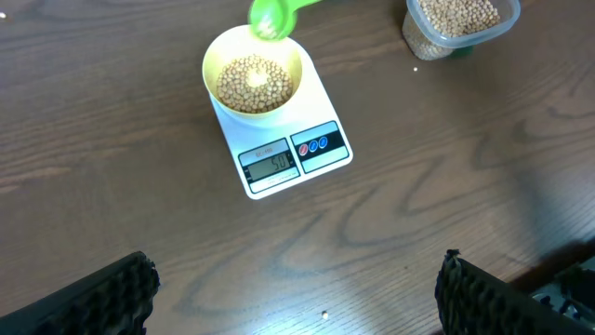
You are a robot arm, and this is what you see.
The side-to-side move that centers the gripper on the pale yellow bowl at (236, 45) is 3.1 inches left.
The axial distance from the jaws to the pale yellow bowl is 13.2 inches.
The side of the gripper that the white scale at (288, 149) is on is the left.
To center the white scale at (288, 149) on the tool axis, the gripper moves 0.6 inches left and 3.2 inches down.
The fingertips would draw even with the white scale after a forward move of 11.7 inches.
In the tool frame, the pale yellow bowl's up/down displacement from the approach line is 1.7 inches up.
